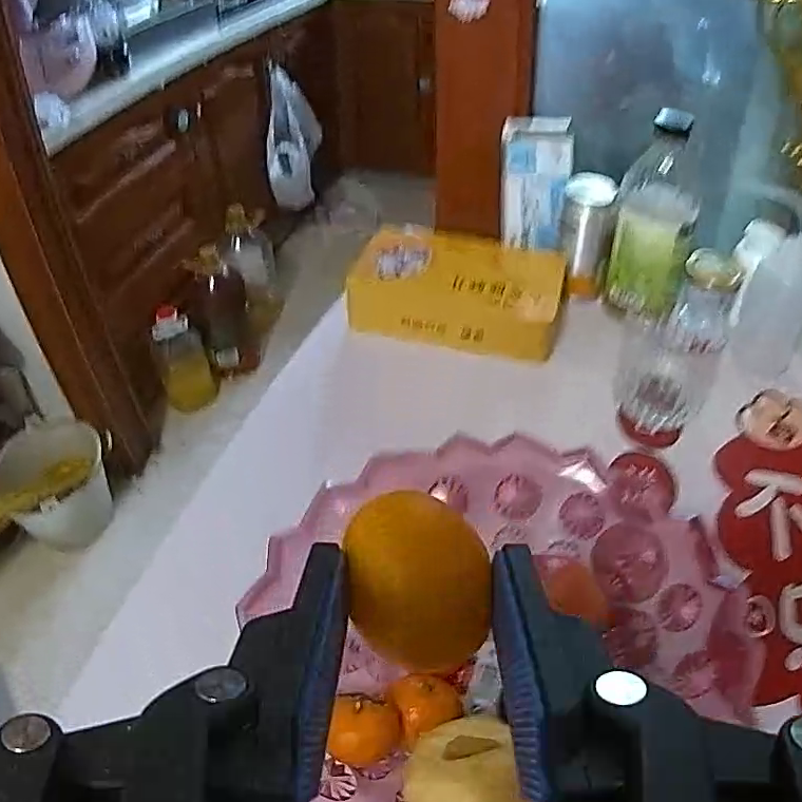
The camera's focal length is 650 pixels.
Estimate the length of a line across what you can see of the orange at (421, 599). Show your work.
Physical size: about 3.6 cm
Edges: (408, 491), (431, 672)
Size in pixels = sqrt((431 - 408)^2 + (672 - 491)^2) = 182 px
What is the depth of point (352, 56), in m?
1.882
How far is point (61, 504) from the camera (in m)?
1.146
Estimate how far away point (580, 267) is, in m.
0.580
